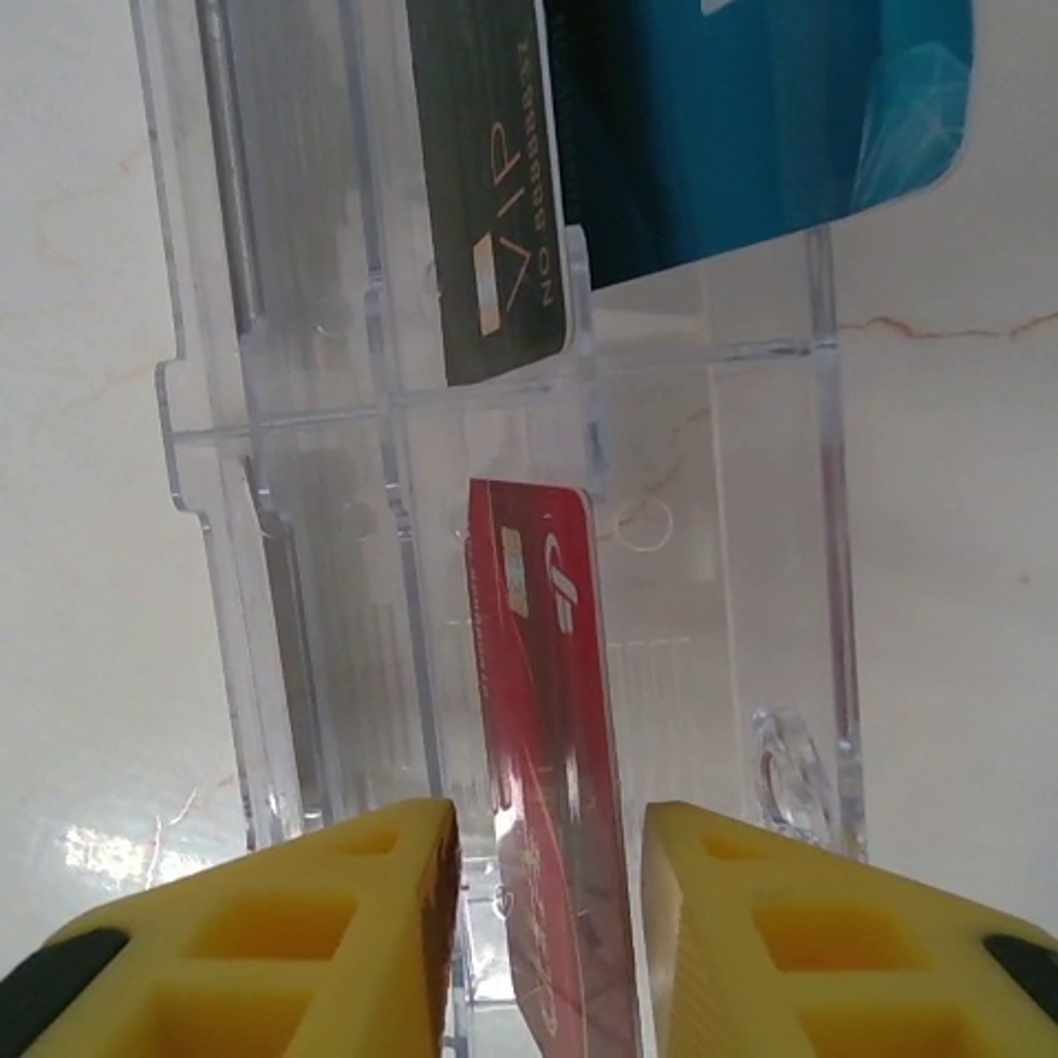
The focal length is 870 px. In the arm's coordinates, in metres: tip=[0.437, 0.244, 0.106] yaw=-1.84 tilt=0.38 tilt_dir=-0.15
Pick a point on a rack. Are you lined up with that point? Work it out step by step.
Rack: pixel (278, 552)
Spot straight below the gripper: (553, 812)
Gap right in the image ≈ -0.061 m
Gap up in the image ≈ 0.021 m
Image right, in the arm's axes = (cos(yaw), sin(yaw)) = (cos(-1.84), sin(-1.84)) = (-0.266, -0.964)
Image up, in the arm's axes = (-sin(yaw), cos(yaw)) = (0.964, -0.266)
Move = gap right × image right + gap up × image up = -0.061 × (-0.266, -0.964) + 0.021 × (0.964, -0.266) = (0.036, 0.053) m
New position = tip + move = (0.437, 0.244) + (0.036, 0.053) = (0.473, 0.297) m
Length of the move = √(0.036² + 0.053²) = 0.064 m
Lined up (within 0.02 m)? 0.064 ≥ 0.02, so no
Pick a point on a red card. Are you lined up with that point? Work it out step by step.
Red card: pixel (538, 662)
Spot straight below the gripper: (553, 812)
Gap right in the image ≈ -0.003 m
Gap up in the image ≈ 0.017 m
Image right, in the arm's axes = (cos(yaw), sin(yaw)) = (cos(-1.84), sin(-1.84)) = (-0.266, -0.964)
Image up, in the arm's axes = (-sin(yaw), cos(yaw)) = (0.964, -0.266)
Move = gap right × image right + gap up × image up = -0.003 × (-0.266, -0.964) + 0.017 × (0.964, -0.266) = (0.017, -0.002) m
New position = tip + move = (0.437, 0.244) + (0.017, -0.002) = (0.454, 0.242) m
Length of the move = √(0.017² + (-0.002)²) = 0.017 m
Lined up (within 0.02 m)? 0.017 < 0.02, so yes
